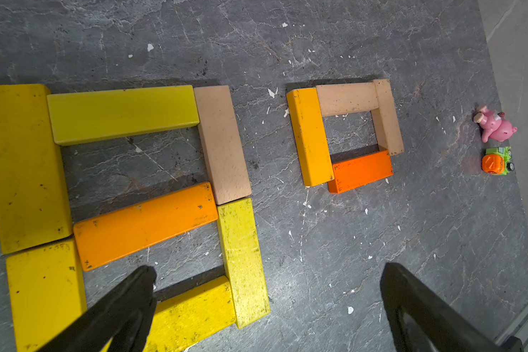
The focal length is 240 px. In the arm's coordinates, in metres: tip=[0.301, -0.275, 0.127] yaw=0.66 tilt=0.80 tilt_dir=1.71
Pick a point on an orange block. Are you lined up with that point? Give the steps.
Orange block: at (122, 232)
Where the gripper would land if lowered straight down: (207, 241)
Offset right in the image ≈ -0.059 m
Offset up in the image ≈ 0.012 m
Image right, in the arm's axes = (cos(yaw), sin(yaw)) = (cos(0.66), sin(0.66)) = (0.790, 0.613)
Image up, in the arm's axes = (-sin(yaw), cos(yaw)) = (-0.613, 0.790)
Move = offset right × image right + offset up × image up = -0.059 × (0.790, 0.613) + 0.012 × (-0.613, 0.790) = (-0.054, -0.027) m
Goal = tip + move = (0.301, -0.275) + (-0.054, -0.027) = (0.247, -0.302) m
Length of the move = √((-0.054)² + (-0.027)²) = 0.060 m
Lined up (within 0.02 m)? 0.060 ≥ 0.02, so no
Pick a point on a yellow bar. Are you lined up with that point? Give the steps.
Yellow bar: at (238, 238)
Where the gripper would land if lowered straight down: (207, 241)
Offset right in the image ≈ 0.022 m
Offset up in the image ≈ 0.003 m
Image right, in the arm's axes = (cos(yaw), sin(yaw)) = (cos(0.66), sin(0.66)) = (0.790, 0.613)
Image up, in the arm's axes = (-sin(yaw), cos(yaw)) = (-0.613, 0.790)
Move = offset right × image right + offset up × image up = 0.022 × (0.790, 0.613) + 0.003 × (-0.613, 0.790) = (0.016, 0.016) m
Goal = tip + move = (0.301, -0.275) + (0.016, 0.016) = (0.317, -0.259) m
Length of the move = √(0.016² + 0.016²) = 0.023 m
Lined up (within 0.02 m)? 0.023 ≥ 0.02, so no
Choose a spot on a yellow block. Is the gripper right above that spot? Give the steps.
Yellow block: at (105, 115)
Where the gripper would land if lowered straight down: (207, 241)
Offset right in the image ≈ -0.075 m
Offset up in the image ≈ 0.084 m
Image right, in the arm's axes = (cos(yaw), sin(yaw)) = (cos(0.66), sin(0.66)) = (0.790, 0.613)
Image up, in the arm's axes = (-sin(yaw), cos(yaw)) = (-0.613, 0.790)
Move = offset right × image right + offset up × image up = -0.075 × (0.790, 0.613) + 0.084 × (-0.613, 0.790) = (-0.111, 0.020) m
Goal = tip + move = (0.301, -0.275) + (-0.111, 0.020) = (0.190, -0.255) m
Length of the move = √((-0.111)² + 0.020²) = 0.113 m
Lined up (within 0.02 m)? 0.113 ≥ 0.02, so no
